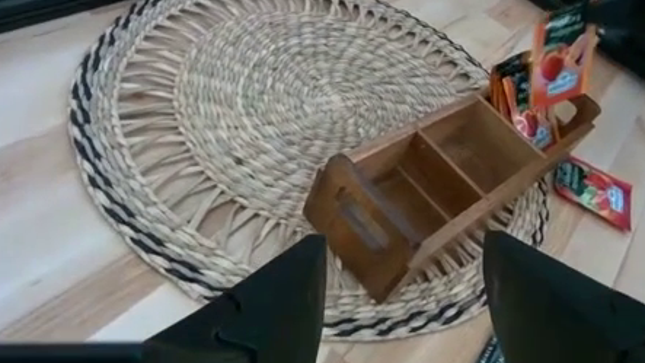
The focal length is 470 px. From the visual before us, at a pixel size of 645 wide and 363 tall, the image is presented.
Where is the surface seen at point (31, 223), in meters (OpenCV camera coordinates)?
(-0.157, 0.023, 0.269)

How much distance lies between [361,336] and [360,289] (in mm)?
28

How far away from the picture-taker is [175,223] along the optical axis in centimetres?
28.5

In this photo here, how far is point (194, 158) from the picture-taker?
12.48 inches

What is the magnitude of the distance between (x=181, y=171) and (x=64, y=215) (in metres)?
0.068

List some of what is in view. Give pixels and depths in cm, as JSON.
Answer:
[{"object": "red tea sachet", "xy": [564, 61], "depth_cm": 33.1}]

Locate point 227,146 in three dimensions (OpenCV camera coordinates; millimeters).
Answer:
(-64, -24, 330)

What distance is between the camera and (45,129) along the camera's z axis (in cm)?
30.7

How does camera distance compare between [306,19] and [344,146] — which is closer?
[344,146]

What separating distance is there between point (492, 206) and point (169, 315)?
199 mm

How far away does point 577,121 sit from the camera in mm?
371

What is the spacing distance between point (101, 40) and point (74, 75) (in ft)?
0.137

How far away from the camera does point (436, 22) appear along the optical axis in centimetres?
51.2

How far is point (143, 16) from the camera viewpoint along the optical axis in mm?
388

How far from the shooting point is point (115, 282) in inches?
10.26

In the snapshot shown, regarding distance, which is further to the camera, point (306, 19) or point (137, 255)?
point (306, 19)

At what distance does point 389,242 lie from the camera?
250mm

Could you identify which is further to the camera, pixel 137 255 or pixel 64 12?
pixel 64 12
